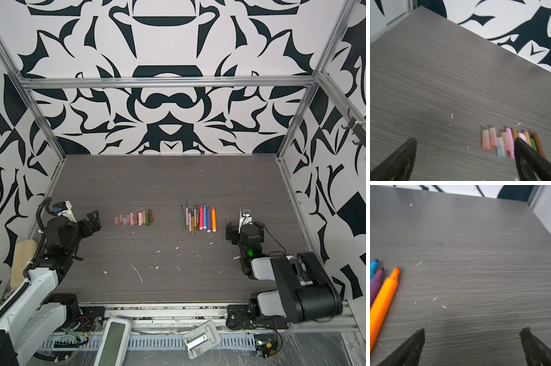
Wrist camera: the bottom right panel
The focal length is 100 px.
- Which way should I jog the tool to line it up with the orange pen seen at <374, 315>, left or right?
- Left.
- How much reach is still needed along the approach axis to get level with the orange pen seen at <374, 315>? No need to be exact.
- Around 3 centimeters.
